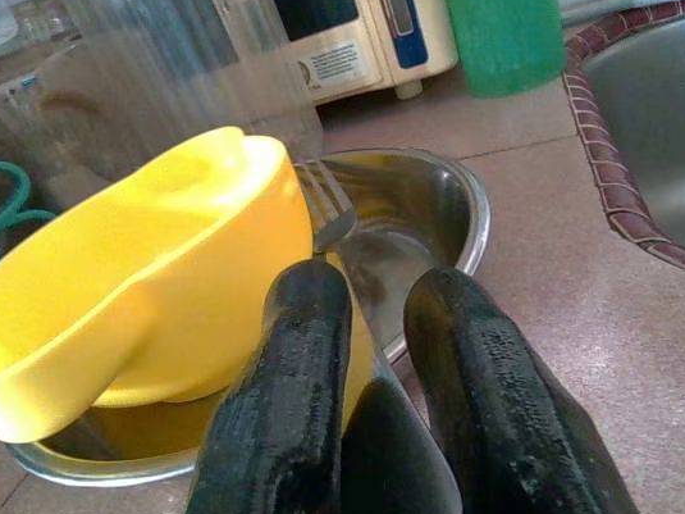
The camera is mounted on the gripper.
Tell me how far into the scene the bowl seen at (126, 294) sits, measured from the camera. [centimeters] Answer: 11.6 centimeters
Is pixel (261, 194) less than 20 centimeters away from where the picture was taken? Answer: yes
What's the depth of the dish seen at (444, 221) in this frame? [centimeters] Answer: 17.7 centimeters
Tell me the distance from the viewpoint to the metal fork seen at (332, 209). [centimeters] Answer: 20.2 centimeters
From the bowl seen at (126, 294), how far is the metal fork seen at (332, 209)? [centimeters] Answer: 10.0 centimeters
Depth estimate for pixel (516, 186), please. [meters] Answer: 0.218 meters
